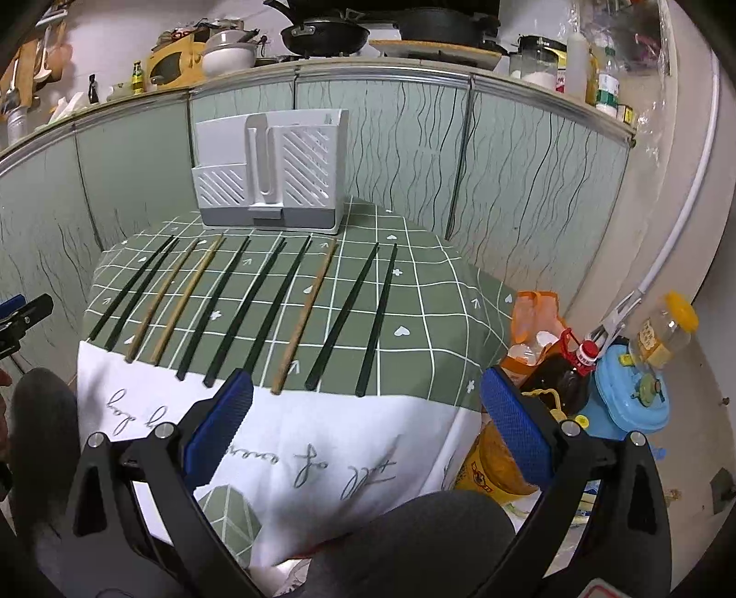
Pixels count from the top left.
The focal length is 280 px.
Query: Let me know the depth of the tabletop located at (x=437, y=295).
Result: From the lens, the tabletop located at (x=437, y=295) is about 0.317 metres away.
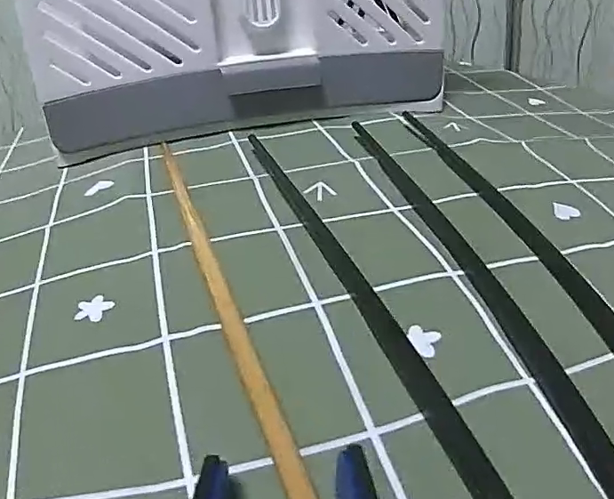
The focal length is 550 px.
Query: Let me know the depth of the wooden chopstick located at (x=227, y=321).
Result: From the lens, the wooden chopstick located at (x=227, y=321) is about 0.166 metres away.
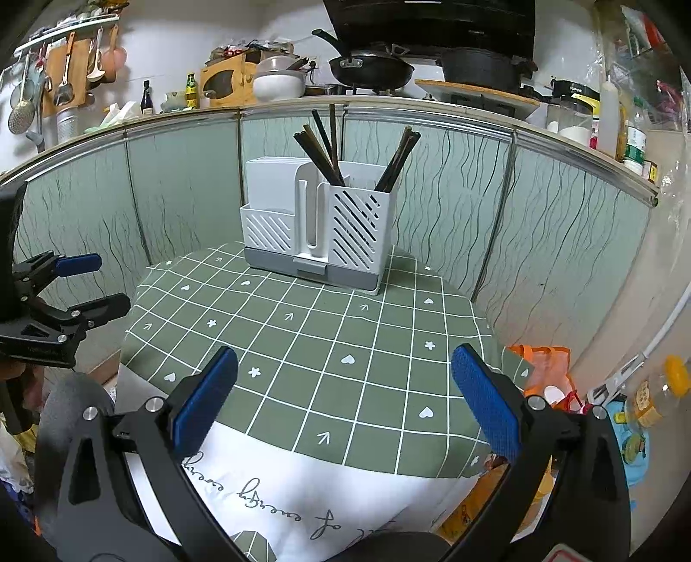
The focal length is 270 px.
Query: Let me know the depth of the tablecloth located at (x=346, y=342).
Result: From the lens, the tablecloth located at (x=346, y=342) is about 0.326 metres away.
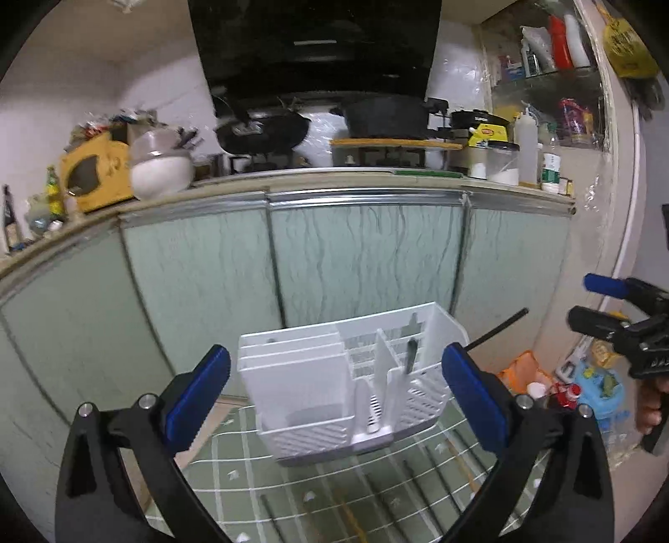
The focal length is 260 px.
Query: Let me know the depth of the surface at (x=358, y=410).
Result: From the lens, the surface at (x=358, y=410) is about 0.252 metres away.
